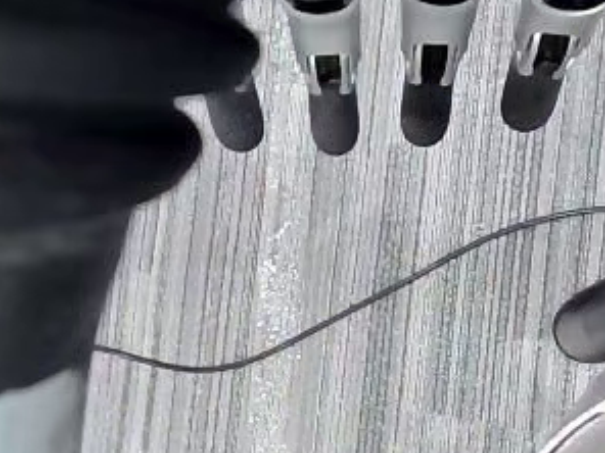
Input: Check: the point at (395, 249) nearer than 1000 mm to camera? Answer yes or no.
Output: Yes
Input: Please tell me the depth of the point at (207, 425) as seen from the camera. Give it in millimetres. Leave out the unit.
Output: 664
Input: Find the distance between the point at (137, 121) and the camera. Give it in millimetres. Leave out the unit.
Output: 61
Input: Of the two, the point at (209, 227) and the point at (489, 260), which is closest to the camera?
Output: point at (489, 260)
